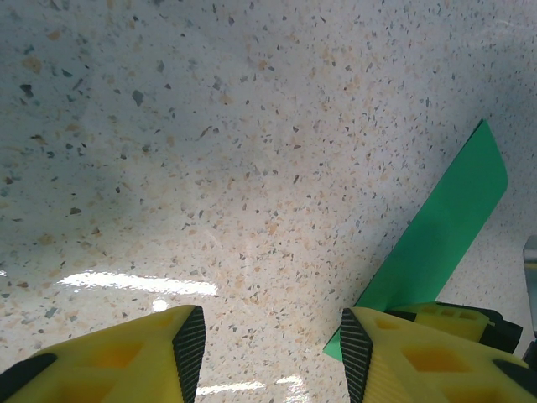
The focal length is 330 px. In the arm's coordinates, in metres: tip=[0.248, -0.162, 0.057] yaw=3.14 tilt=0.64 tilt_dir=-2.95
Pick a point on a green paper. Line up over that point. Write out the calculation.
Green paper: at (416, 269)
Where the gripper would land: (202, 252)
Offset right in the picture ≈ 0.160 m
Offset up in the picture ≈ -0.066 m
Picture right, in the arm's axes = (cos(yaw), sin(yaw)) = (cos(3.14), sin(3.14)) = (-1.000, 0.002)
Picture up, in the arm's axes = (-sin(yaw), cos(yaw)) = (-0.002, -1.000)
Move = offset right × picture right + offset up × picture up = 0.160 × (-1.000, 0.002) + (-0.066) × (-0.002, -1.000) = (-0.160, 0.066) m
Goal = tip + move = (0.248, -0.162) + (-0.160, 0.066) = (0.088, -0.096) m
Distance to move = √((-0.160)² + 0.066²) = 0.173 m
Lined up before the move (within 0.02 m)? 0.173 ≥ 0.02, so no
